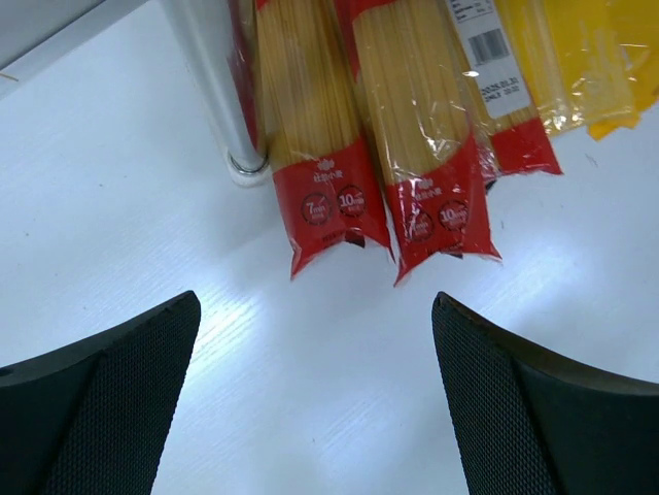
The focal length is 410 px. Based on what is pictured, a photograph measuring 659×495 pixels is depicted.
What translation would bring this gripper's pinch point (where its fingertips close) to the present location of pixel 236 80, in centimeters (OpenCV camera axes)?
(-5.1, -12.0, 9.5)

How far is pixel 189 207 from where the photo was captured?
1.173 ft

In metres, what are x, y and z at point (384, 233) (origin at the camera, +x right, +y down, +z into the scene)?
(0.038, -0.012, 0.283)

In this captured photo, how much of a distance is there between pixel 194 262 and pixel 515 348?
311 millimetres

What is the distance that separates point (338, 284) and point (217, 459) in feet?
0.629

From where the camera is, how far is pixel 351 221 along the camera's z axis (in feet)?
0.877

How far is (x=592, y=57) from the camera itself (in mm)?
292

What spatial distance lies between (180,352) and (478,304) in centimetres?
32.8

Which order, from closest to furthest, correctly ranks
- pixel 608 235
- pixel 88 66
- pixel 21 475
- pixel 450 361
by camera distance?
pixel 21 475 → pixel 450 361 → pixel 88 66 → pixel 608 235

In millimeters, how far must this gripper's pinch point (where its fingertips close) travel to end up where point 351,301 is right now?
232

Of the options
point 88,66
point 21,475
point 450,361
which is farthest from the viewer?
point 88,66

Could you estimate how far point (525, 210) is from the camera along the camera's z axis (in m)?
0.402

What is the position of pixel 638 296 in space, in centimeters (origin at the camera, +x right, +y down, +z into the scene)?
(32.4, 4.7, 41.9)

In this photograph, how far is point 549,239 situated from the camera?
405 mm

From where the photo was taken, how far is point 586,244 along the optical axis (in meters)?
0.411

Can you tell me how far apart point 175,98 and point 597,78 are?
1.111 ft

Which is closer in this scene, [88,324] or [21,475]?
[21,475]

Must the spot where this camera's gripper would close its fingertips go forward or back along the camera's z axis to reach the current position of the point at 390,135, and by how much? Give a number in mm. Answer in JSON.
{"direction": "forward", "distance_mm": 122}

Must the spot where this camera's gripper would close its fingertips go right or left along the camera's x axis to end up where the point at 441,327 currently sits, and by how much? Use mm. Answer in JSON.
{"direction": "right", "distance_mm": 43}

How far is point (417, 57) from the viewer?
0.269m

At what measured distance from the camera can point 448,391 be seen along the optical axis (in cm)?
12.8

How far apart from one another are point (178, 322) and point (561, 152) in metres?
0.416

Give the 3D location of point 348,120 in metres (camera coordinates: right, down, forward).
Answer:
(0.013, -0.088, 0.273)

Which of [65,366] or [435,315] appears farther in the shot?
[435,315]

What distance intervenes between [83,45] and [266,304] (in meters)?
0.274

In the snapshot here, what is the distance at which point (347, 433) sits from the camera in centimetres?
37.8
